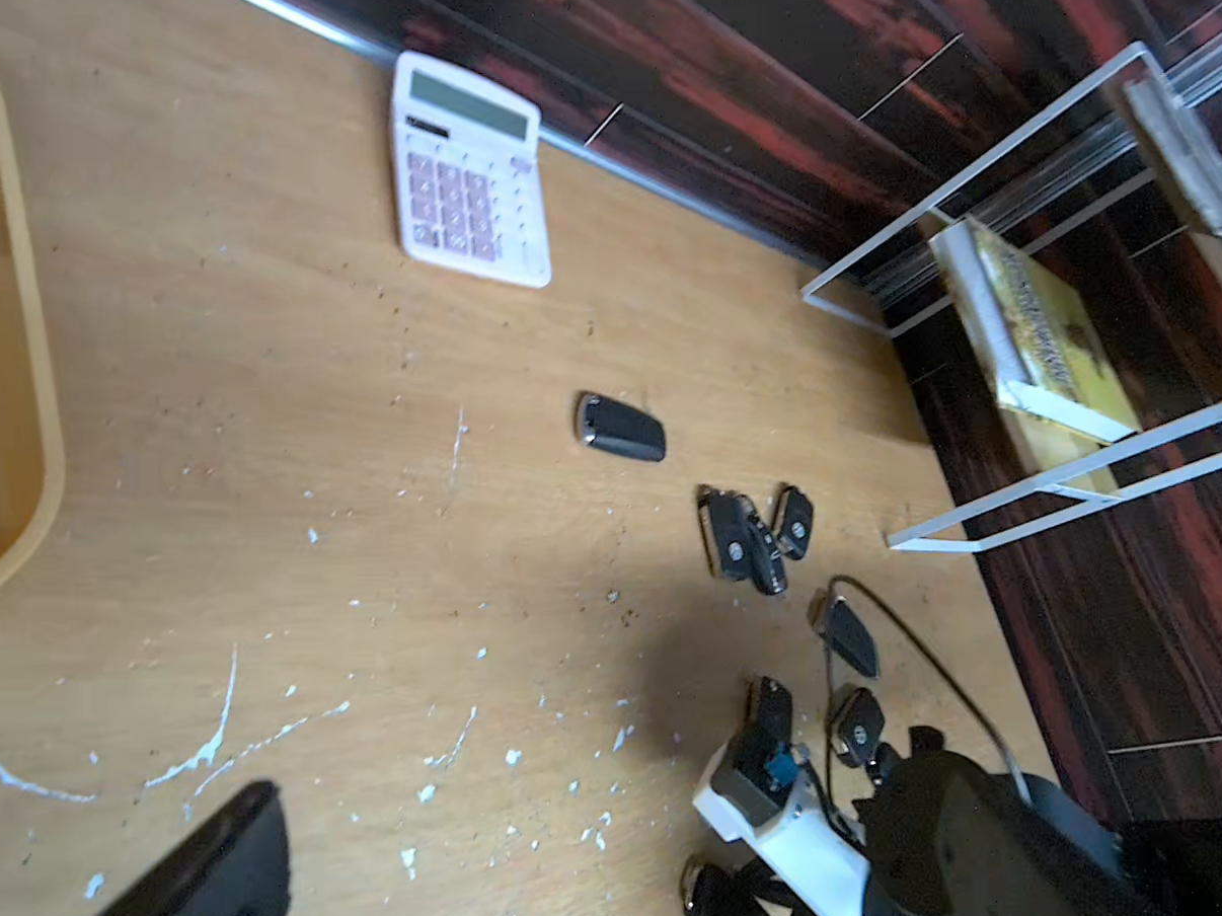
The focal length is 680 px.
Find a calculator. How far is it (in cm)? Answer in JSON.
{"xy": [465, 124], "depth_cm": 51.5}
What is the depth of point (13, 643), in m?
0.263
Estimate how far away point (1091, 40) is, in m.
0.667
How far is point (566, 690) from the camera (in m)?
0.404
